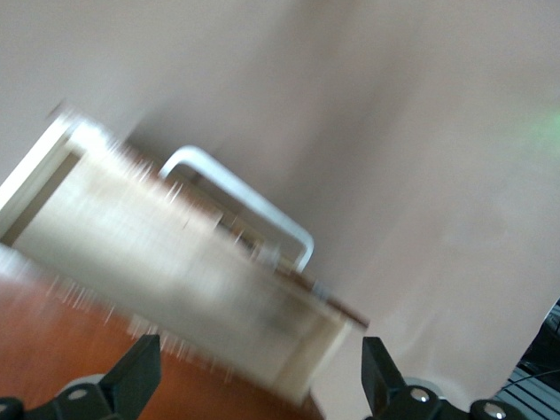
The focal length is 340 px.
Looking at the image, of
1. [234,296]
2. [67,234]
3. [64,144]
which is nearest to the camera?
[64,144]

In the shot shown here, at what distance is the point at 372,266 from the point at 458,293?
192mm

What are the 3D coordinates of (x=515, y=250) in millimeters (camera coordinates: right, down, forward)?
(443, 76, 635)

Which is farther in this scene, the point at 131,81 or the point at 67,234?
the point at 131,81

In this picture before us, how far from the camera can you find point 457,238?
1.947 feet

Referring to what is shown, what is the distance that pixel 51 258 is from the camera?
28.8 cm

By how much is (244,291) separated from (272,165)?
0.670ft

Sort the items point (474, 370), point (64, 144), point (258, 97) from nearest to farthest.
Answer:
1. point (64, 144)
2. point (258, 97)
3. point (474, 370)

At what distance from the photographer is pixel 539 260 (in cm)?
65.6

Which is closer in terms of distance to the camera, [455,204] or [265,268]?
[265,268]

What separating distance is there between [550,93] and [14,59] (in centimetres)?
81.5

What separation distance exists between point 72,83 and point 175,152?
0.454ft

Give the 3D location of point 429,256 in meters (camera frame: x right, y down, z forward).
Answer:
(0.255, 0.080, 0.581)

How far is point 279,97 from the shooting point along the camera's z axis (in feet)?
1.56

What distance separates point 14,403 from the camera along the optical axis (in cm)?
10.2

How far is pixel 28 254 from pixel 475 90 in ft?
2.12

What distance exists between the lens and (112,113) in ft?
1.38

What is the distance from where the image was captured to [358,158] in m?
0.52

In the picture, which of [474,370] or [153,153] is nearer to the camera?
[153,153]

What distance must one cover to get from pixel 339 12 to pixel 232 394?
0.49 metres

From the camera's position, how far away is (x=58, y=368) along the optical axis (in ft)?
0.80

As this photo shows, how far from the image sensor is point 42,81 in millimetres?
395

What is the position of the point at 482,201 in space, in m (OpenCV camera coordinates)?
(0.358, -0.015, 0.599)
